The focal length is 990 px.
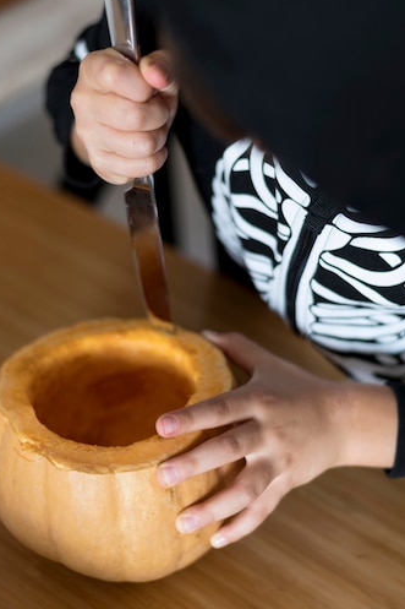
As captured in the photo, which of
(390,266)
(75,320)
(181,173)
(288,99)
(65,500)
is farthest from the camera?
(181,173)

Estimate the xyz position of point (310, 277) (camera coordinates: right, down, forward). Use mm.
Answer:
(82, -20, 751)

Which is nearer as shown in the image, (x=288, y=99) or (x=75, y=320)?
(x=288, y=99)

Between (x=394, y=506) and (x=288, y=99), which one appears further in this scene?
(x=394, y=506)

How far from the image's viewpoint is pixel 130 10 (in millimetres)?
530

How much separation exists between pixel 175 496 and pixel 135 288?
0.33 metres

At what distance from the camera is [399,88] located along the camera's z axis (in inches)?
15.1

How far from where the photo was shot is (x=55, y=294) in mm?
882

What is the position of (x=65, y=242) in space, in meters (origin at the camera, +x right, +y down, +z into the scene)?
(-0.13, -0.06, 0.94)

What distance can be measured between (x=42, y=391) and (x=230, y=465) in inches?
5.3

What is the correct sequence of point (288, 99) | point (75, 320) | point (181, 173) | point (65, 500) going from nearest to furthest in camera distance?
point (288, 99), point (65, 500), point (75, 320), point (181, 173)

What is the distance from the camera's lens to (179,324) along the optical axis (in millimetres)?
855

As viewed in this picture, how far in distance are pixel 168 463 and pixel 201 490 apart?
43 mm

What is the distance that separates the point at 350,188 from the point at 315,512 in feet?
1.18

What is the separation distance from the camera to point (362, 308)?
752mm

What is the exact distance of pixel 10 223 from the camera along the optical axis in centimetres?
96

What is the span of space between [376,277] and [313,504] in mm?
167

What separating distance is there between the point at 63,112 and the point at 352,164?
1.62ft

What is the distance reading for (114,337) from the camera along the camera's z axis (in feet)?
2.25

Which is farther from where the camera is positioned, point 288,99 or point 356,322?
point 356,322

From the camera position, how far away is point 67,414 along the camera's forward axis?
699 millimetres

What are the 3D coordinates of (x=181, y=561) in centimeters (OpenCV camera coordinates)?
(-1, 16, 62)

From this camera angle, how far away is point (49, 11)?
1.39m
